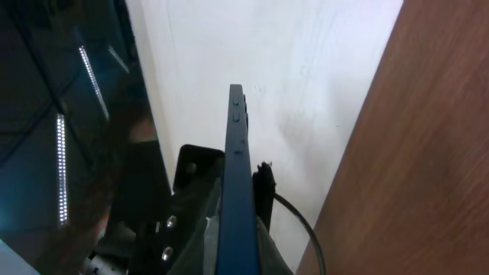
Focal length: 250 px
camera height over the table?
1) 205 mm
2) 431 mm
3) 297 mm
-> 3
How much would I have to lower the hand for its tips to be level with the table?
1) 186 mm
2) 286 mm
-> 2
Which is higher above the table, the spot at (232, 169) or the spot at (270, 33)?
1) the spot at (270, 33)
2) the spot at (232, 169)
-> 2
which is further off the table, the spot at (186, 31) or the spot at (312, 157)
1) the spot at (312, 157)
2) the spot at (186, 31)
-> 2
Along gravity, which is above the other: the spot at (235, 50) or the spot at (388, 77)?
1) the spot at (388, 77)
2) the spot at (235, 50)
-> 2
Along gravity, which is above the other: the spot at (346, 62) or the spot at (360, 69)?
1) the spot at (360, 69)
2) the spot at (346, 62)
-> 2
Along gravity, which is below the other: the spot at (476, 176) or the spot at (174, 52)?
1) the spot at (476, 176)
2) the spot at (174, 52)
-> 1
